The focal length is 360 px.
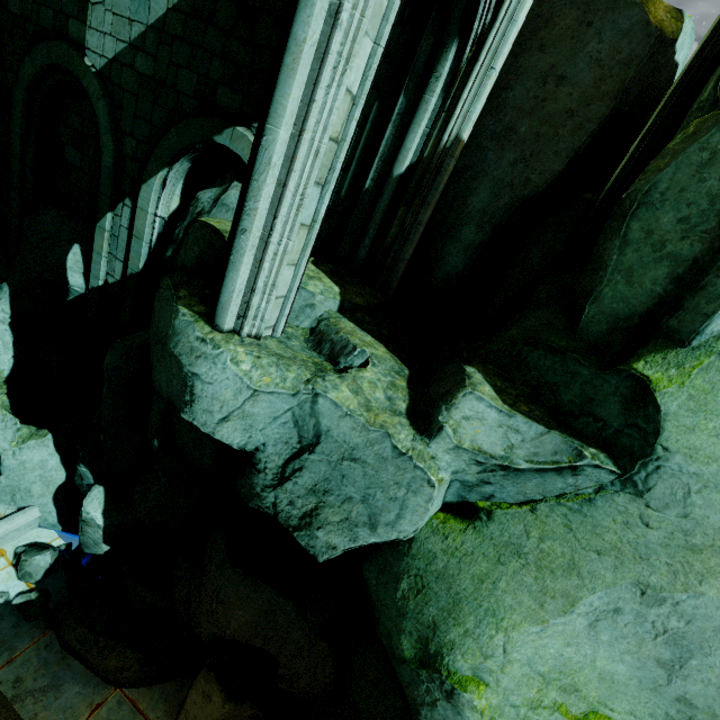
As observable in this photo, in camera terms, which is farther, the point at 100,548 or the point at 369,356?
the point at 100,548

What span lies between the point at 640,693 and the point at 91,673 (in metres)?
10.4

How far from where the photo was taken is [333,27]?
9.14 feet

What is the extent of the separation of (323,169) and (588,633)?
15.8 ft

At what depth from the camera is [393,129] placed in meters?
5.50

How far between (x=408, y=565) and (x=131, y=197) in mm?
9349

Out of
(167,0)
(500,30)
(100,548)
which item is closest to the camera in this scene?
(500,30)

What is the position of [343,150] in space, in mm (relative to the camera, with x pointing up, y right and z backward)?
(2059, -160, -3533)

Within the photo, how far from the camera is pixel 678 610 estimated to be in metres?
2.87

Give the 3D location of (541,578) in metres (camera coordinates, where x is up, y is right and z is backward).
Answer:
(-1.91, 1.58, -3.14)

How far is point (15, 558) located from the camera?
895 centimetres

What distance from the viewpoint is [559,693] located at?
3062 mm

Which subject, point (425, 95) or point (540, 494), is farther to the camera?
point (425, 95)

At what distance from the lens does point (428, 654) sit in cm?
327

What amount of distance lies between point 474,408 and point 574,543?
141 cm

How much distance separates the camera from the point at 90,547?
8625mm

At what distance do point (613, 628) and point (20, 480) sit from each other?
41.9 feet

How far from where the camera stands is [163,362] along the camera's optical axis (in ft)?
14.2

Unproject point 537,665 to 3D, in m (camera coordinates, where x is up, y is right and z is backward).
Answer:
(-2.61, 1.51, -3.07)

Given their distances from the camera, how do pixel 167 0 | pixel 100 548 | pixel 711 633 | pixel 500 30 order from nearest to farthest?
pixel 711 633
pixel 500 30
pixel 167 0
pixel 100 548

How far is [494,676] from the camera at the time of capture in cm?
305

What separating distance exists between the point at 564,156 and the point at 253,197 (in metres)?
4.60
